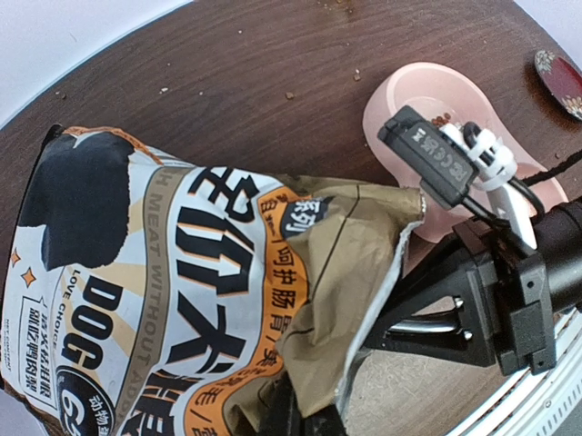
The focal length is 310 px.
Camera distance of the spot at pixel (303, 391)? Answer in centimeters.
Depth: 6.7 centimeters.
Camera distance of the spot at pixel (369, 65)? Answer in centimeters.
Depth: 36.0 centimeters.
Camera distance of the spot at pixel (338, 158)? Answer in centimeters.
Depth: 32.4 centimeters.
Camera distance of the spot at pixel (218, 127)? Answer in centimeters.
Depth: 33.2 centimeters.
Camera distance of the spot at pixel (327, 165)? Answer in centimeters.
Depth: 32.1 centimeters.
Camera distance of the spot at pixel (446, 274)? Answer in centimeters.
Depth: 13.4 centimeters.
